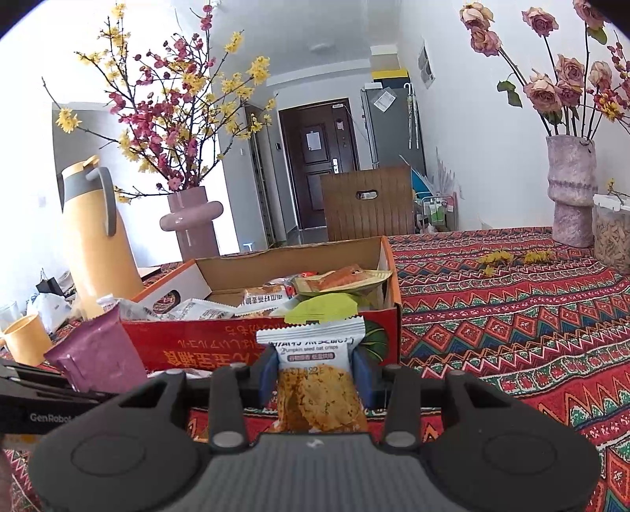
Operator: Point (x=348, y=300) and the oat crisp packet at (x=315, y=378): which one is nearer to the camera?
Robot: the oat crisp packet at (x=315, y=378)
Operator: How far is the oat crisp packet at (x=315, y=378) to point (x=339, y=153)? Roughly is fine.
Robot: 4.8 meters
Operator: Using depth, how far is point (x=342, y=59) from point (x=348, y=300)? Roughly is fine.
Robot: 4.5 meters
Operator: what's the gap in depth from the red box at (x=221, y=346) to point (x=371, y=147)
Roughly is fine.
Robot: 2.6 meters
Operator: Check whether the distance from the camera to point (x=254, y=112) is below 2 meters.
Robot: no
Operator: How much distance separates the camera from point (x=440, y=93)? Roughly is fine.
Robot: 1.6 meters
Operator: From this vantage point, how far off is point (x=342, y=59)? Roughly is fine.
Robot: 3.3 meters
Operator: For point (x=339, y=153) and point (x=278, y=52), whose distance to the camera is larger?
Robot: point (x=339, y=153)
